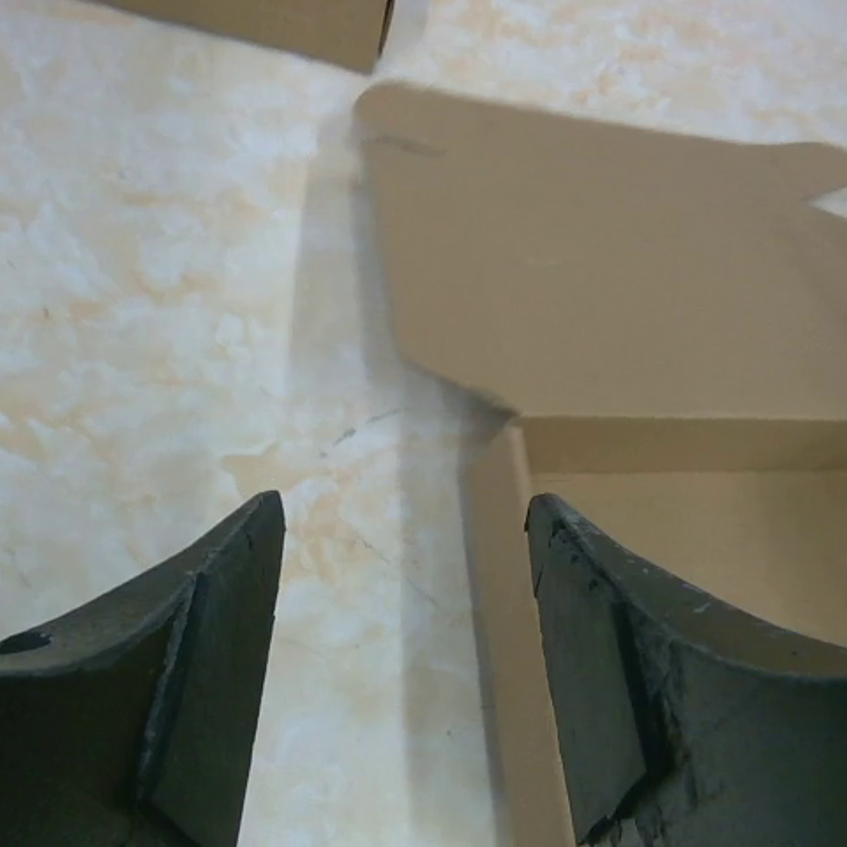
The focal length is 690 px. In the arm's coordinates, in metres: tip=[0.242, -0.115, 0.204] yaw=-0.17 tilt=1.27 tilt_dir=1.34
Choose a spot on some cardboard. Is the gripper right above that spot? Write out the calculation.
Cardboard: at (727, 380)
Spot straight below the gripper: (337, 619)
Gap right in the picture: about 0.180 m
Gap up in the picture: about 0.110 m
Picture right, in the arm's axes = (cos(yaw), sin(yaw)) = (cos(-0.17), sin(-0.17)) = (0.986, -0.169)
Picture up, in the arm's axes = (-sin(yaw), cos(yaw)) = (0.169, 0.986)
Move = gap right * picture right + gap up * picture up = 0.180 * (0.986, -0.169) + 0.110 * (0.169, 0.986) = (0.196, 0.078) m
Target = tip + move = (0.242, -0.115) + (0.196, 0.078) = (0.438, -0.037) m
Distance to move = sqrt(0.196^2 + 0.078^2) = 0.211 m
Lined up (within 0.02 m)? 0.211 >= 0.02, so no
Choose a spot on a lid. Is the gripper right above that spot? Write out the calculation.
Lid: at (583, 265)
Spot straight below the gripper: (337, 619)
Gap right in the picture: about 0.114 m
Gap up in the picture: about 0.173 m
Picture right, in the arm's axes = (cos(yaw), sin(yaw)) = (cos(-0.17), sin(-0.17)) = (0.986, -0.169)
Picture up, in the arm's axes = (-sin(yaw), cos(yaw)) = (0.169, 0.986)
Move = gap right * picture right + gap up * picture up = 0.114 * (0.986, -0.169) + 0.173 * (0.169, 0.986) = (0.142, 0.151) m
Target = tip + move = (0.242, -0.115) + (0.142, 0.151) = (0.384, 0.036) m
Distance to move = sqrt(0.142^2 + 0.151^2) = 0.207 m
Lined up (within 0.02 m)? 0.207 >= 0.02, so no
